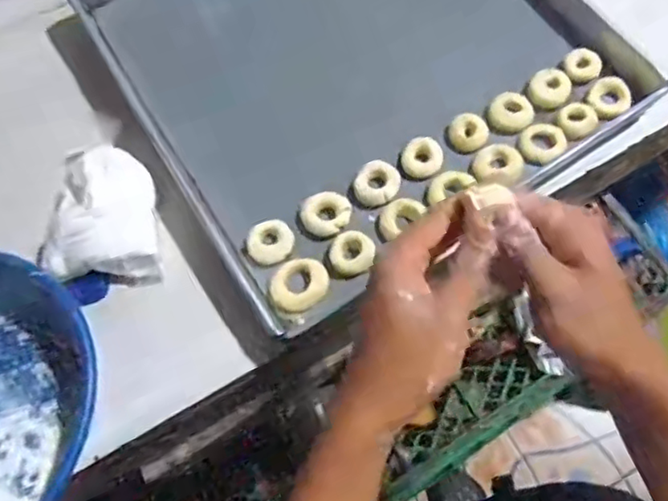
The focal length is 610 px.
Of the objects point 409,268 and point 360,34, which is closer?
point 409,268

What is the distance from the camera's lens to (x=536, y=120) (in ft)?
2.005

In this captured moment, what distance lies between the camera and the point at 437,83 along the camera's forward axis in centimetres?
76.9

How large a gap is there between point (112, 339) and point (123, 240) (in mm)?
143

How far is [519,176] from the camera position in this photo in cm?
60.5

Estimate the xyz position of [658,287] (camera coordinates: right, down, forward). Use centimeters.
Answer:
(39.8, 4.5, 71.3)

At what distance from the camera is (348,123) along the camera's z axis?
81.0 centimetres

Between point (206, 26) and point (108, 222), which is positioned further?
point (206, 26)

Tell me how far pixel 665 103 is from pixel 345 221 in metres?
0.595

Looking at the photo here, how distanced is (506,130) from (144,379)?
1.522 feet

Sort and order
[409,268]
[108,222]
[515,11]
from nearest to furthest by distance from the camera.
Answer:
[409,268]
[108,222]
[515,11]

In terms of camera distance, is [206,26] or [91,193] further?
[206,26]

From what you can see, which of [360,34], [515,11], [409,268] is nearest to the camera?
[409,268]

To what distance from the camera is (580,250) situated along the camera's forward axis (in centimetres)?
35.3

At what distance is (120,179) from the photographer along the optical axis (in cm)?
60.8

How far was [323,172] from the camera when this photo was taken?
2.691 ft

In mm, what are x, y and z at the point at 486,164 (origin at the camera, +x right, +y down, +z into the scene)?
(156, -87, 605)

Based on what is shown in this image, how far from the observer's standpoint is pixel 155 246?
611 mm

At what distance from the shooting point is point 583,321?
351 millimetres

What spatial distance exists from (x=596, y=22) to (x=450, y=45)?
0.190m

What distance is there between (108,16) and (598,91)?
571mm

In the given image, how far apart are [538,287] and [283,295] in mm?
278

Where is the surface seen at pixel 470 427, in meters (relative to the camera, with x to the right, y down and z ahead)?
(0.087, 0.111, 0.385)
